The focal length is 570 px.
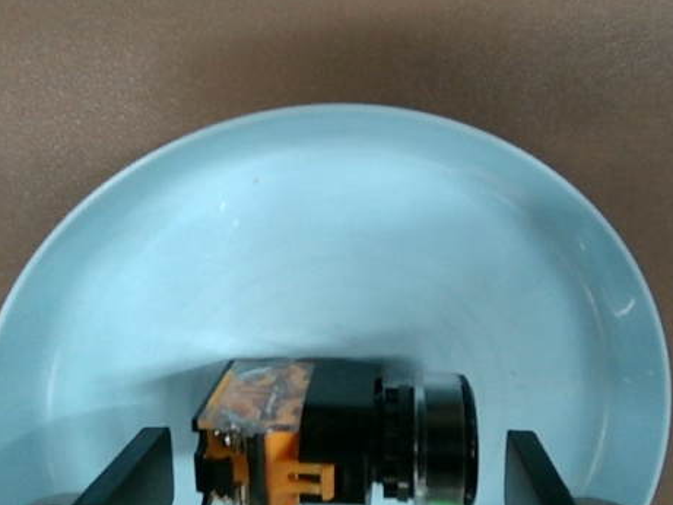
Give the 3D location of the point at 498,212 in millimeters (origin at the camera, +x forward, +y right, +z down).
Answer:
(146, 43, -11)

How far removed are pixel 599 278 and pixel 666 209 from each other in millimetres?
36

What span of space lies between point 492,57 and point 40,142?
0.392 feet

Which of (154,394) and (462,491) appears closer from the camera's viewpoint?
(462,491)

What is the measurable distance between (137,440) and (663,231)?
158mm

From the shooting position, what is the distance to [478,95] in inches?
5.94

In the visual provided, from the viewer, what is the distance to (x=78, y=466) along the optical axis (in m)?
0.162

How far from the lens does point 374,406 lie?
13.8cm

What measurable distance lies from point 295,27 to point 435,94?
0.040 metres

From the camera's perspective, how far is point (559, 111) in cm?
15.3

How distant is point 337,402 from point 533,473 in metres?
0.048

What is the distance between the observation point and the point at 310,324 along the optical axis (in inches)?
6.23

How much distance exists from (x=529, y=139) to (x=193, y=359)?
0.367 feet

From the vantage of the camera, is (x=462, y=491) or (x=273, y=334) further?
(x=273, y=334)

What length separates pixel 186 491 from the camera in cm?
16.9

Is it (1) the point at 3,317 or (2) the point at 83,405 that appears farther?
(2) the point at 83,405

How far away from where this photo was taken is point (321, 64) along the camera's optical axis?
0.147 metres

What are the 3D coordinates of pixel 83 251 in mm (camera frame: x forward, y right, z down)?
(141, -61, 0)

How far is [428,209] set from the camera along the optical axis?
0.147 meters

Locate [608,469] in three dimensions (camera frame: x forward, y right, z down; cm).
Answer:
(16.7, 8.3, 6.6)

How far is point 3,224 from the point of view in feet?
0.501
